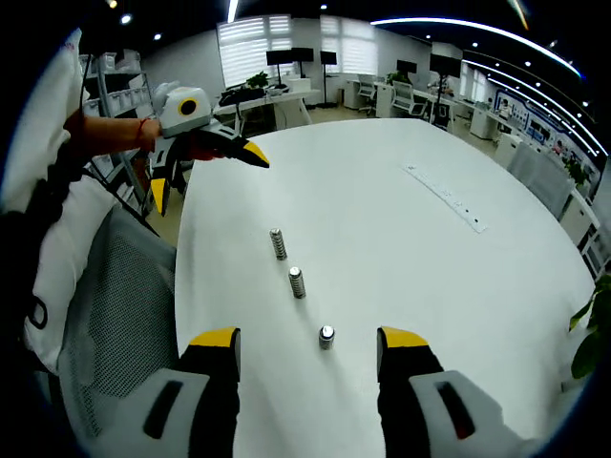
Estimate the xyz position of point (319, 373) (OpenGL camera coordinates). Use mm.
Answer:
(11, -157, -191)

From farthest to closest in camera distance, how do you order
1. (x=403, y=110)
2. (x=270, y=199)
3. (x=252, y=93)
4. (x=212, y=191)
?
(x=403, y=110), (x=252, y=93), (x=212, y=191), (x=270, y=199)

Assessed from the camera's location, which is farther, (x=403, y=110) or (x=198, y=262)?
(x=403, y=110)

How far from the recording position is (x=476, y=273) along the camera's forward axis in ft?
0.832

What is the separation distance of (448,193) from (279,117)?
9.150 feet

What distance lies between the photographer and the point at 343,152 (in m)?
0.564

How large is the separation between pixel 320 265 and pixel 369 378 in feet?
0.573

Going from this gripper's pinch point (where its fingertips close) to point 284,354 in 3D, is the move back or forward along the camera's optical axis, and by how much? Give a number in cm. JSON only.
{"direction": "forward", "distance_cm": 8.5}

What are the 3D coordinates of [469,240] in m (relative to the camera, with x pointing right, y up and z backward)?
(0.312, -0.009, -0.302)

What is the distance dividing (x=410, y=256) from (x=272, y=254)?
224 mm

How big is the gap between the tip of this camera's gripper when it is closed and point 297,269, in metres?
0.106

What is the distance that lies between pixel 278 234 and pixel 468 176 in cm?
60.4

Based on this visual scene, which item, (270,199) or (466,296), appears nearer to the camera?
(466,296)

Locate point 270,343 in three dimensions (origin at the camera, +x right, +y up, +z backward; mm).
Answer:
(-48, -132, -221)

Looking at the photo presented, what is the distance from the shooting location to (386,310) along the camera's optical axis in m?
0.239

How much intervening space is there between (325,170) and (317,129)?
1.198 ft

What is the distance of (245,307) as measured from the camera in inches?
10.06

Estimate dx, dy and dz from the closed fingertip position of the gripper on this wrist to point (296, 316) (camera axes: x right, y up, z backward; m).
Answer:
(-0.021, -0.042, -0.119)

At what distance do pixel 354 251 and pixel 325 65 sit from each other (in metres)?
4.953

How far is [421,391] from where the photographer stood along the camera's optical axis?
0.150 feet

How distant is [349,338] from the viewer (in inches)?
8.62

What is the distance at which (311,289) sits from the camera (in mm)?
270

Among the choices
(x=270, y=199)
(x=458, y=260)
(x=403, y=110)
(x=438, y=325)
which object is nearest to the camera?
(x=438, y=325)

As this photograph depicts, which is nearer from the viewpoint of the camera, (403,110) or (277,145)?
(277,145)

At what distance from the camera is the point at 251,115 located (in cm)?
295.4

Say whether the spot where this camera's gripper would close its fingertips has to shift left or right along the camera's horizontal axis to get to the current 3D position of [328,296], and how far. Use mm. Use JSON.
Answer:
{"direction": "right", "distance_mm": 22}

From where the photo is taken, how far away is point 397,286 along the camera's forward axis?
261 millimetres
